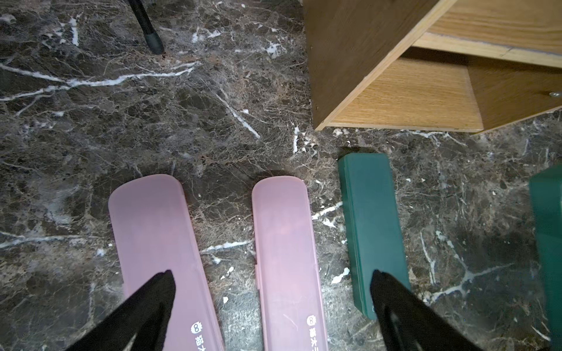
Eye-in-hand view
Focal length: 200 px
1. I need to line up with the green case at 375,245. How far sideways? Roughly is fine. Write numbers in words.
right thirteen centimetres
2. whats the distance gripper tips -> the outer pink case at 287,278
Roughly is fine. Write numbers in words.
fifteen centimetres
